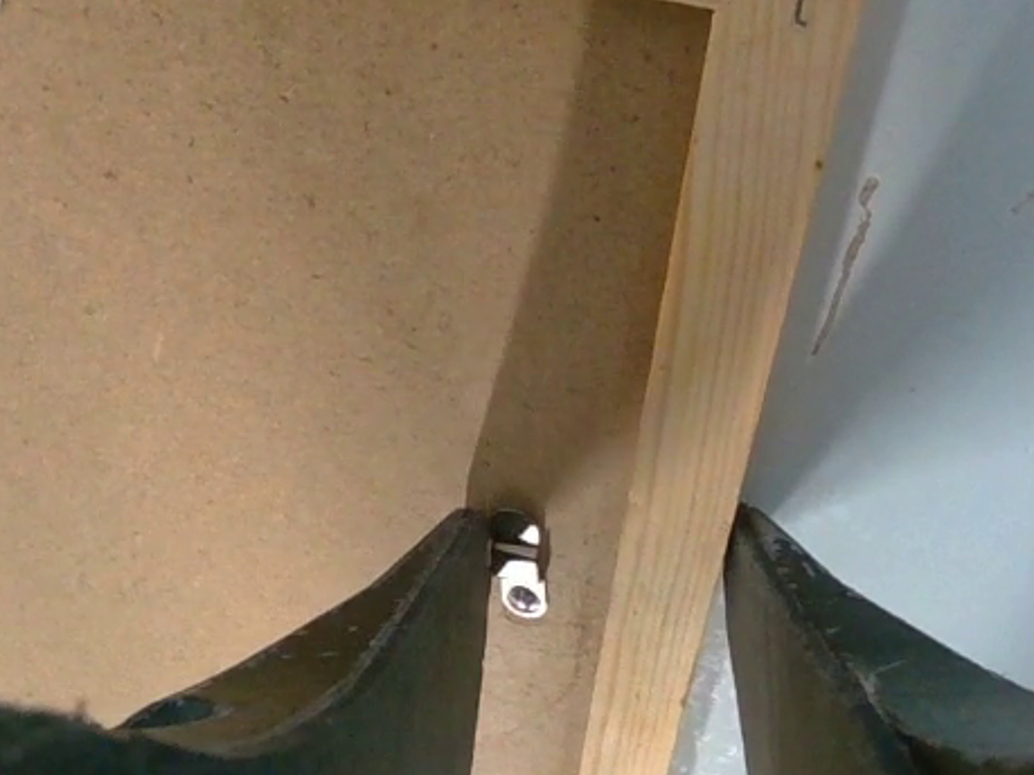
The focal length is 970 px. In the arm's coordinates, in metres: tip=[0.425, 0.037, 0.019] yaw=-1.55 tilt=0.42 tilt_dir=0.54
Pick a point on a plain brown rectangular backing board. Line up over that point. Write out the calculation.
Plain brown rectangular backing board: pixel (154, 269)
Going straight down, the gripper lands at: (606, 525)
Error right in the picture ~ -0.065 m
Error up in the picture ~ 0.038 m
Picture right, in the arm's axes = (cos(yaw), sin(yaw)) = (cos(-1.55), sin(-1.55)) = (0.021, -1.000)
Picture up, in the arm's axes = (-sin(yaw), cos(yaw)) = (1.000, 0.021)
Move = error right * picture right + error up * picture up = -0.065 * (0.021, -1.000) + 0.038 * (1.000, 0.021) = (0.037, 0.066) m
New position = tip + move = (0.425, 0.037) + (0.037, 0.066) = (0.462, 0.103) m
Distance to move = sqrt(0.037**2 + 0.066**2) = 0.076 m
Lined up before moving (within 0.02 m)? 0.076 >= 0.02, so no
